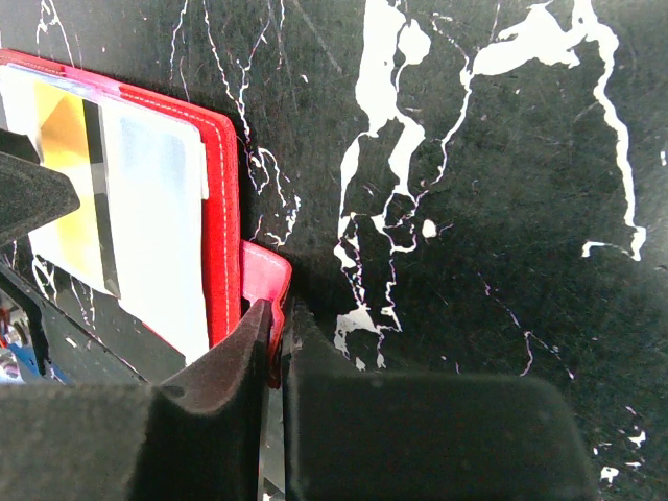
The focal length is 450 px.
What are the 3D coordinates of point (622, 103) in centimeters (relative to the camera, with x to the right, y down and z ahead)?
(5.3, -2.7, 8.7)

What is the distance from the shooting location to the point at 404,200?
0.117 m

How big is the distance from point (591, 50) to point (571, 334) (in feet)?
0.196

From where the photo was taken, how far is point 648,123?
8.6 cm

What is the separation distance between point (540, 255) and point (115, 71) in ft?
0.506

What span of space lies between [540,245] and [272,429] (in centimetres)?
8.0

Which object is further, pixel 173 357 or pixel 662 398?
pixel 173 357

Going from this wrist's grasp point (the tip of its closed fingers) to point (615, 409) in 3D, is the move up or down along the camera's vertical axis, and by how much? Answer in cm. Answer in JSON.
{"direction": "down", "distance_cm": 1.7}

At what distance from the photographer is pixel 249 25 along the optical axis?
0.124 metres

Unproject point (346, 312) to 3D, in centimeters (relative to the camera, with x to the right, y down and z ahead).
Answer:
(0.3, 1.9, 14.1)

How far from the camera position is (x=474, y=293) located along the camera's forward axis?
0.116 meters

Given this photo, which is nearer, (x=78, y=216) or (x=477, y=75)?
(x=477, y=75)

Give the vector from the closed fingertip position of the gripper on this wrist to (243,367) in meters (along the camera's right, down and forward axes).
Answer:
(0.001, 0.003, -0.063)

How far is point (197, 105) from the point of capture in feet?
0.475

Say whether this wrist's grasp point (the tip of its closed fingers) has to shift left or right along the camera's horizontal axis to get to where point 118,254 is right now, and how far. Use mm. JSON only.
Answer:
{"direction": "left", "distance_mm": 73}

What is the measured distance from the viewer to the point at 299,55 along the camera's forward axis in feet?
0.390

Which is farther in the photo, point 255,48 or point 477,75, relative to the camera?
point 255,48

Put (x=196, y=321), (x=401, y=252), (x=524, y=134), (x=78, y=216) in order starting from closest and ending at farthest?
(x=524, y=134) → (x=401, y=252) → (x=196, y=321) → (x=78, y=216)

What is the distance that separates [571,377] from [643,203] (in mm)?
44

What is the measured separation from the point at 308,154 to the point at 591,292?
0.077 meters

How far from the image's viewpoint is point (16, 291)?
312 millimetres

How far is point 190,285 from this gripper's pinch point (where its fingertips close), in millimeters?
38

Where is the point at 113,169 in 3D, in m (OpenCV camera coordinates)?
(-0.083, -0.031, 0.165)

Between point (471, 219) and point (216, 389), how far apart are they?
0.230 ft

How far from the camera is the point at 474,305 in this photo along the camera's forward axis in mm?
117

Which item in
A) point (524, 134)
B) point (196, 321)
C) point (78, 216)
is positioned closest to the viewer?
point (524, 134)

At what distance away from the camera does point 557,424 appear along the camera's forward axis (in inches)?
1.28
